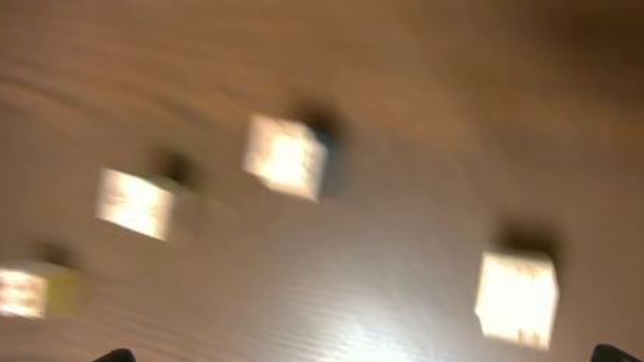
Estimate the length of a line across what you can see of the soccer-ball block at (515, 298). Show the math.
Actual size ≈ 3.4 cm
Edge pixels: (477, 293), (556, 304)
Size in pixels = √((556 − 477)² + (304 − 293)²) = 80 px
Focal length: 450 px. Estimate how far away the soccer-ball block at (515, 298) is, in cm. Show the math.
Depth = focal length × actual size / size in pixels = 450 × 3.4 / 80 = 19.1 cm
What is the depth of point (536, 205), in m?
0.23
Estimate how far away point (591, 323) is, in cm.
22.0
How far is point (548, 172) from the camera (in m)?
0.22
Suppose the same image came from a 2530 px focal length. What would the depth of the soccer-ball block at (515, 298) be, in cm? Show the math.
Depth = focal length × actual size / size in pixels = 2530 × 3.4 / 80 = 107.5 cm
